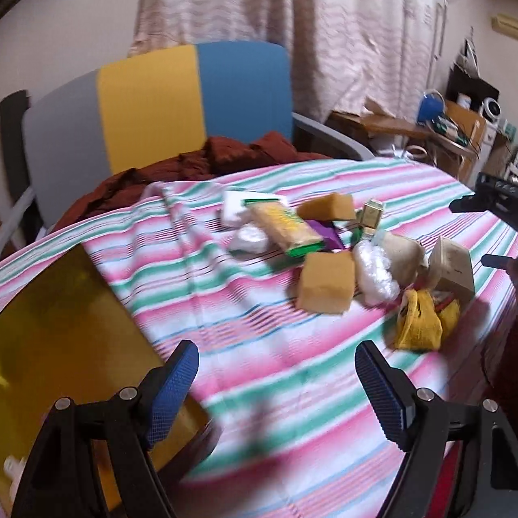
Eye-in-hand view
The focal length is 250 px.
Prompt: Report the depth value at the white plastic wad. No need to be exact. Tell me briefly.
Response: Approximately 253 mm.

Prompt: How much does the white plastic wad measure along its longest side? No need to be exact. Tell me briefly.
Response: 77 mm, roughly.

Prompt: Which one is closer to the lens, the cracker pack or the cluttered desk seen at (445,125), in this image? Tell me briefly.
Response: The cracker pack is in front.

